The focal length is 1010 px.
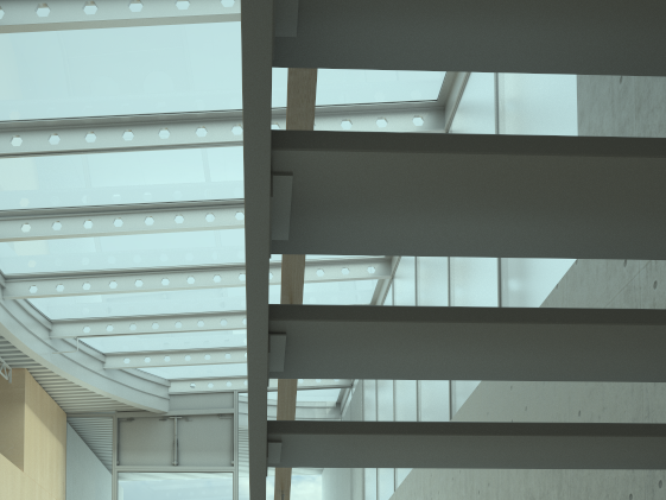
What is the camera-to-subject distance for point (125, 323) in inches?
541

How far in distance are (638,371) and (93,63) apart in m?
6.20

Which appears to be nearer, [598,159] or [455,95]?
[598,159]

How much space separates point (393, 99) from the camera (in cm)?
914

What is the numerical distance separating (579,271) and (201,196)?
5963 millimetres

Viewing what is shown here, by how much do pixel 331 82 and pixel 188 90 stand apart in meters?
1.13

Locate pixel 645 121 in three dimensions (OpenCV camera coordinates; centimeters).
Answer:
(124, -47, 445)

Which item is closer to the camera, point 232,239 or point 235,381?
point 232,239

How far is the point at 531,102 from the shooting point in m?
6.47

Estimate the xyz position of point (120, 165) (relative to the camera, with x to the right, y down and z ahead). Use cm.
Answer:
(-191, -71, 976)

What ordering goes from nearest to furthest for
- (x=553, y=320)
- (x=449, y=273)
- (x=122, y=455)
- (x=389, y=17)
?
1. (x=389, y=17)
2. (x=553, y=320)
3. (x=449, y=273)
4. (x=122, y=455)

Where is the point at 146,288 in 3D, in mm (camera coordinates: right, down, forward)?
(-2153, 421, 12148)

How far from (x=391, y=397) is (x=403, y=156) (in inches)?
402

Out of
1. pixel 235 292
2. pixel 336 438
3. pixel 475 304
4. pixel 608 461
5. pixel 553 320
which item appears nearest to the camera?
pixel 553 320

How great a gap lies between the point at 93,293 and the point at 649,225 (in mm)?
10320

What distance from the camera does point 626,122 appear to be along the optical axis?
184 inches

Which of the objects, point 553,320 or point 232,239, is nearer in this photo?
point 553,320

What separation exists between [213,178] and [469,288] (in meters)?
3.25

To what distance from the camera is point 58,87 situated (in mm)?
8488

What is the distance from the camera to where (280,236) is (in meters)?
2.40

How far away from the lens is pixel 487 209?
2302 millimetres

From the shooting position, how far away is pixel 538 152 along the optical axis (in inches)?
82.4

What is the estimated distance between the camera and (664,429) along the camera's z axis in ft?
9.56
